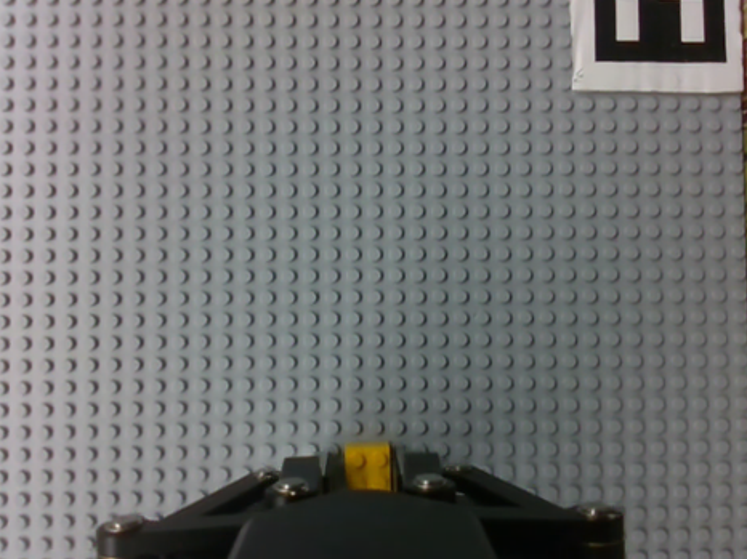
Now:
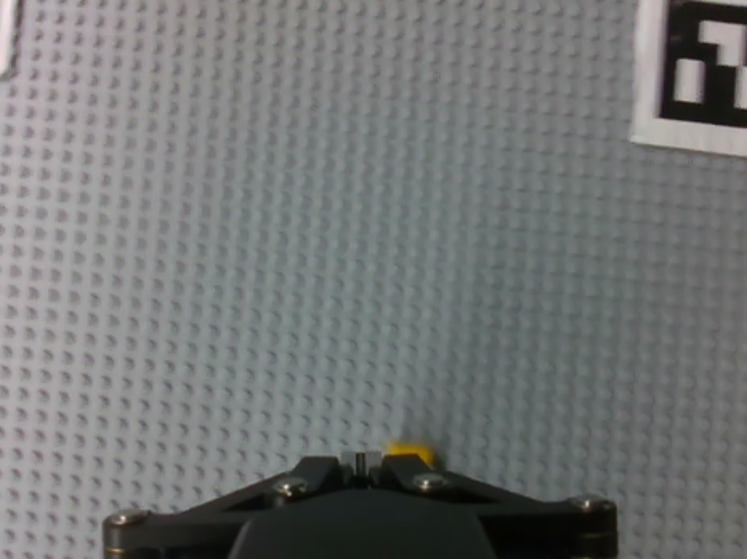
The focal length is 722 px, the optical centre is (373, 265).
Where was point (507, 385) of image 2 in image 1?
[468, 363]
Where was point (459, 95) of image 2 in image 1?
[384, 59]
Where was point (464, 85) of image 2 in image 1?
[388, 48]
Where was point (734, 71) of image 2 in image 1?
[678, 3]
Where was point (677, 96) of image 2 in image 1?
[617, 36]
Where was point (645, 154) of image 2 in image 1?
[589, 101]
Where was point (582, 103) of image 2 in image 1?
[517, 54]
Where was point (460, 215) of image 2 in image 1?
[400, 187]
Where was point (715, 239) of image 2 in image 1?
[672, 184]
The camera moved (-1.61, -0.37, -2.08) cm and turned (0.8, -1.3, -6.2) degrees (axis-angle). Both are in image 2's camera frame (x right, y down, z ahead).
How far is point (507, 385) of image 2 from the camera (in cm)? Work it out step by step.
In image 1: (468, 363)
Lens distortion: small
Without the rotation = (468, 363) rotated by (-0.8, 1.3, 6.2) degrees = (473, 384)
Disparity in x = 473 - 507 = -34 px
Pixels from centre = 473 - 373 = 100 px
Depth = (focal length * move right - pixels from centre * move ahead) / disparity = (722 * (-1.61) - 100 * (-2.08)) / (-34) = (-1162.42 - (-208)) / (-34) = -954.42 / (-34) = 28.1 cm
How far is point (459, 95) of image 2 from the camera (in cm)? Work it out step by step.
In image 1: (384, 59)
Lens distortion: small
Without the rotation = (384, 59) rotated by (-0.8, 1.3, 6.2) degrees = (422, 73)
Disparity in x = 422 - 459 = -37 px
Pixels from centre = 422 - 373 = 49 px
Depth = (focal length * move right - pixels from centre * move ahead) / disparity = (722 * (-1.61) - 49 * (-2.08)) / (-37) = (-1162.42 - (-101.92)) / (-37) = -1060.5 / (-37) = 28.7 cm
